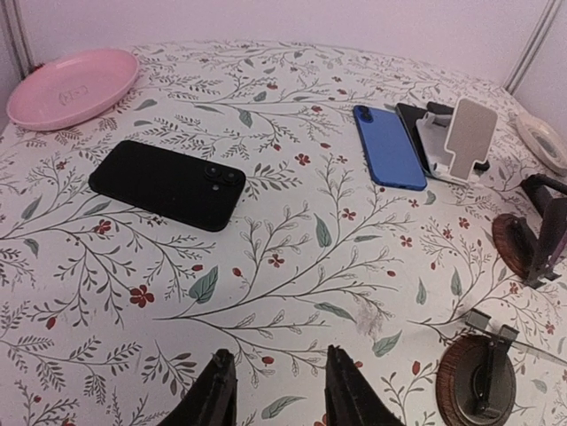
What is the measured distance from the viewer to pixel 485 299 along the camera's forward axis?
0.800ft

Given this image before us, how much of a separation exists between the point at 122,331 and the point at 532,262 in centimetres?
39.1

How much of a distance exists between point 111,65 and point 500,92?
88.5cm

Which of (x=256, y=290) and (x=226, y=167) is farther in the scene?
(x=226, y=167)

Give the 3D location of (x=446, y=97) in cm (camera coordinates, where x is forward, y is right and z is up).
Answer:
(49.9, 32.0, 21.6)

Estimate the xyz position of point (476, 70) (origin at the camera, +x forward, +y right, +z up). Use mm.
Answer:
(634, 522, 370)

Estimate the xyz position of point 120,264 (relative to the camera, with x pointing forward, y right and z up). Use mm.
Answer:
(216, -128, -44)

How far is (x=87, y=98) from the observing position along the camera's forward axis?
0.329 m

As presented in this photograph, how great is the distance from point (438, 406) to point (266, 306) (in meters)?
0.160

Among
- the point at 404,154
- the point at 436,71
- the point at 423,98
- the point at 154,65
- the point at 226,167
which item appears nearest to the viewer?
the point at 226,167

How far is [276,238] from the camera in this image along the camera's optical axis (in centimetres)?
25.4

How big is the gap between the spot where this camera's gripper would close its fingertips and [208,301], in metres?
0.130

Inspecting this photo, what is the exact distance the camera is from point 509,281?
260 mm

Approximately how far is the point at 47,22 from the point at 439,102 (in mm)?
727

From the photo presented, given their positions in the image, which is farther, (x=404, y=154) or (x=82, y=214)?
(x=404, y=154)

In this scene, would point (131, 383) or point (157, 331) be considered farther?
point (157, 331)

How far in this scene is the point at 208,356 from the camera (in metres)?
0.187

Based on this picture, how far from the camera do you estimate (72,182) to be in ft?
0.831

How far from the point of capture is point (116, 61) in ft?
1.214

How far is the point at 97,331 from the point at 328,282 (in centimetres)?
18.3

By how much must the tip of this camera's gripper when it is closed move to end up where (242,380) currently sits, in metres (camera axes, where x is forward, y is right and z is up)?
(0.087, -0.026, -0.063)

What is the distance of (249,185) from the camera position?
0.284 meters

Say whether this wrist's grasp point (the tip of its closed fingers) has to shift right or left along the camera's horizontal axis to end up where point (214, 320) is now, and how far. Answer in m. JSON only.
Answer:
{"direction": "left", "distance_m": 0.048}

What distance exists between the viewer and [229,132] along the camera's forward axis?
1.077ft

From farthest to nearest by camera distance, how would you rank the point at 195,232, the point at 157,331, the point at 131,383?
1. the point at 195,232
2. the point at 157,331
3. the point at 131,383

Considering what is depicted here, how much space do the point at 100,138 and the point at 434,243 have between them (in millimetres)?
378

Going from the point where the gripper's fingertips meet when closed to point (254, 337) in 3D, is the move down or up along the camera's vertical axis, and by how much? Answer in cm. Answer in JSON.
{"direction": "down", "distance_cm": 3.9}
